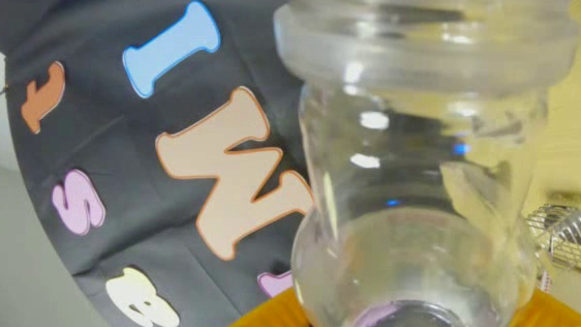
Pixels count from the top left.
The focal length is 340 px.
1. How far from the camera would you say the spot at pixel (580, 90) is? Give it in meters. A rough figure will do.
Approximately 0.21 meters.
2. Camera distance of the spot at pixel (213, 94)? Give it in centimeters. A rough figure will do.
That's 82 centimeters.
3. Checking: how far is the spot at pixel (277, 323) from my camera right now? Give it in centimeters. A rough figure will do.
The depth is 10 centimeters.
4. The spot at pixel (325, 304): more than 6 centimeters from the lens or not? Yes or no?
Yes.
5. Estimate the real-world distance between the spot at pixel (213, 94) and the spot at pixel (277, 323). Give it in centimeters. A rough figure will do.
It's about 78 centimeters.
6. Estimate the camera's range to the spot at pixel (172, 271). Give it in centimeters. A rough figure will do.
About 89 centimeters.
